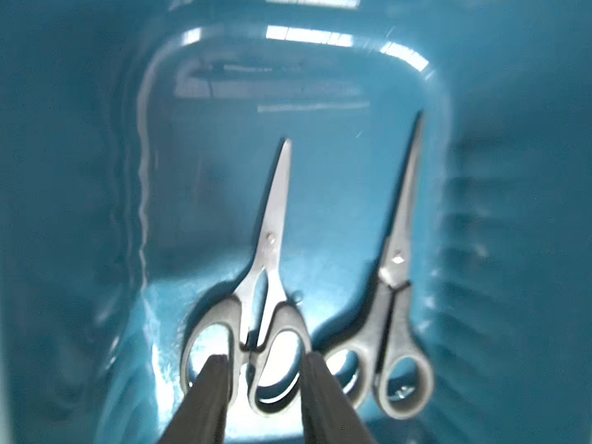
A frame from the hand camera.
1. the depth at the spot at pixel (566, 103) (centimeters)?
9.9 centimeters
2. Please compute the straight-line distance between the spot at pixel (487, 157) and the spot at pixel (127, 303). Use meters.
0.167 meters
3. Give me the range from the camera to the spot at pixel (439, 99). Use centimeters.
12.6 centimeters
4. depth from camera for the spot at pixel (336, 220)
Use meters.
0.129 meters
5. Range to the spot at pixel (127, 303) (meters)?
0.114 meters
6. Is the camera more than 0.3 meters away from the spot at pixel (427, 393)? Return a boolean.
false
